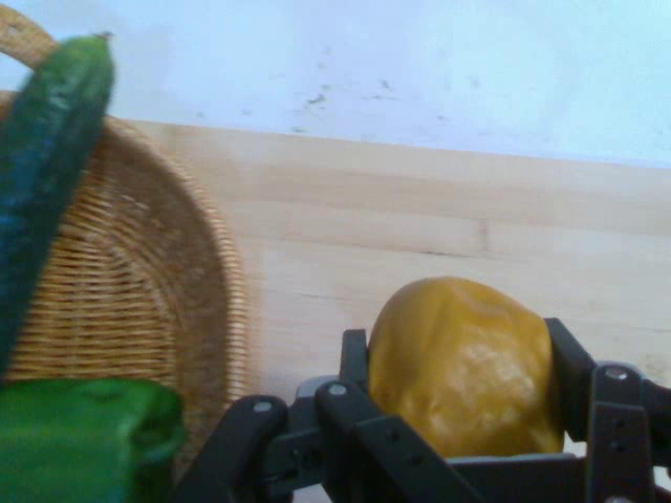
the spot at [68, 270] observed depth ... 33 centimetres.
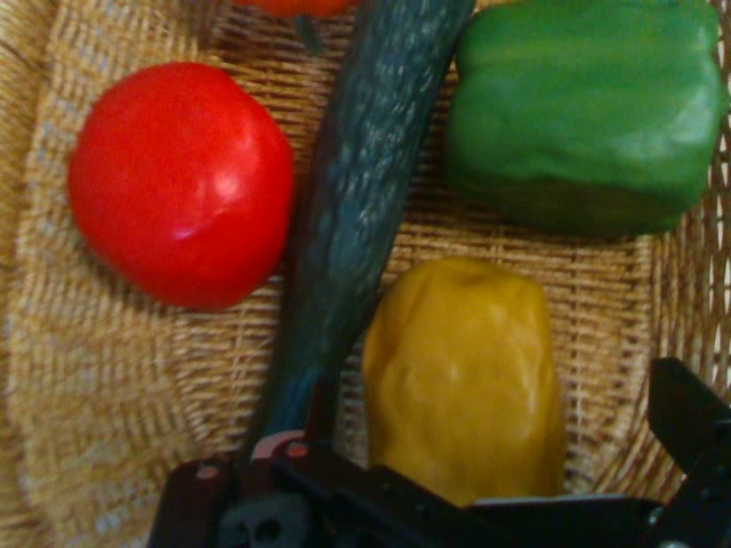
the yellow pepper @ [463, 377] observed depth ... 19 centimetres.
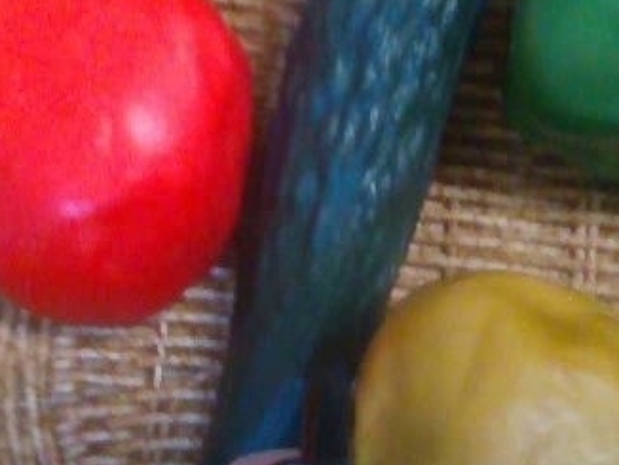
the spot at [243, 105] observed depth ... 22 centimetres.
